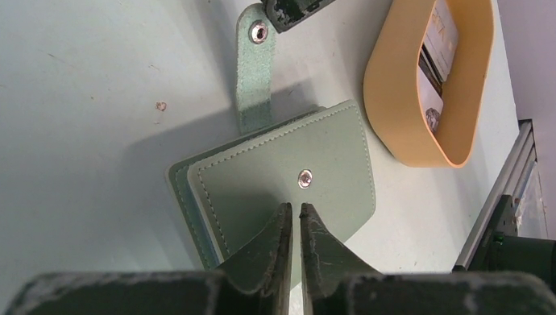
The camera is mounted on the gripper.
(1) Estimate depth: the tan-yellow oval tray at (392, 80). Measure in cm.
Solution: Approximately 21.1 cm.
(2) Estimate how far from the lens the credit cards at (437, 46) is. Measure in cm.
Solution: Approximately 28.7 cm.
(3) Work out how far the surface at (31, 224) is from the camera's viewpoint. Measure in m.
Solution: Approximately 0.112 m.
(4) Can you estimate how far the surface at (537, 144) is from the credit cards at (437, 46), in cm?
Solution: Approximately 44.0 cm.
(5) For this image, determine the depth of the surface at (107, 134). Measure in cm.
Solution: Approximately 12.8 cm.
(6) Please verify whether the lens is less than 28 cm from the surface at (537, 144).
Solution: Nope.
